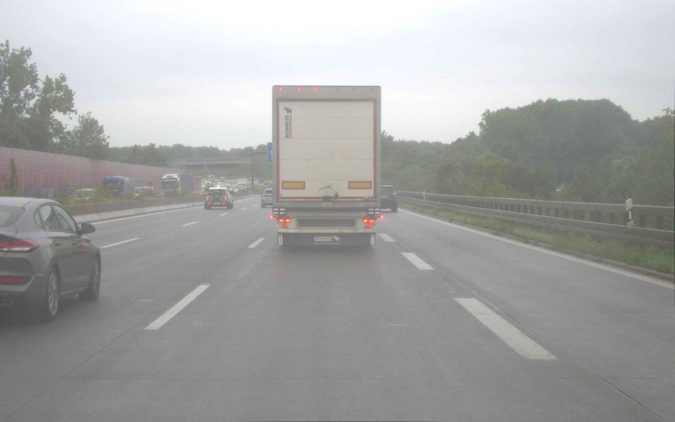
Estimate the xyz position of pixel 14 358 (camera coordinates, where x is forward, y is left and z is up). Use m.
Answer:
(11.21, 2.99, -1.40)

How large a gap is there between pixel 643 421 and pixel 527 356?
10.2ft

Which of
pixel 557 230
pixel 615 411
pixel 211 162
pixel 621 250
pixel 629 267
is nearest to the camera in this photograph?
pixel 615 411

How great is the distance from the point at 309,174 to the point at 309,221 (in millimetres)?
1090

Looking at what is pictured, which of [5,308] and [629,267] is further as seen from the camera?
[629,267]

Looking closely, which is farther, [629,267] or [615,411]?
[629,267]

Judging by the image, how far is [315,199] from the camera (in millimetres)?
27804

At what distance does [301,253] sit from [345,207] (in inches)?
57.8

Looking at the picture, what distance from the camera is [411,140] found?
27.7 metres

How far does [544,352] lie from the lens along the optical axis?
37.3ft

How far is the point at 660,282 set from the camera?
64.1 feet

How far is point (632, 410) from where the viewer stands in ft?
27.4

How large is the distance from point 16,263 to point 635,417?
638 cm

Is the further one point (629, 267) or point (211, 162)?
point (211, 162)

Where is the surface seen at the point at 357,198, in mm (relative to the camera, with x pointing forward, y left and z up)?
(27776, -503, 195)

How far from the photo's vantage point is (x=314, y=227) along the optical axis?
91.3 feet

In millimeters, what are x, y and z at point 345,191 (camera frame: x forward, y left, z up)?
(27801, -243, 340)

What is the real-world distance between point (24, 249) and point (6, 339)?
35.1 inches

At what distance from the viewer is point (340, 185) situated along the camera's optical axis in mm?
27795

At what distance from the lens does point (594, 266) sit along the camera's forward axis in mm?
23640

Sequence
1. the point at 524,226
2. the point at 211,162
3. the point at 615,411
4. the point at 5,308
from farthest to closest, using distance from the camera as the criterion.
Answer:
the point at 524,226
the point at 211,162
the point at 5,308
the point at 615,411

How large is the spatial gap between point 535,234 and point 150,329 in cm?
2323

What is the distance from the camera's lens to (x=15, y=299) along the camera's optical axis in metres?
11.7
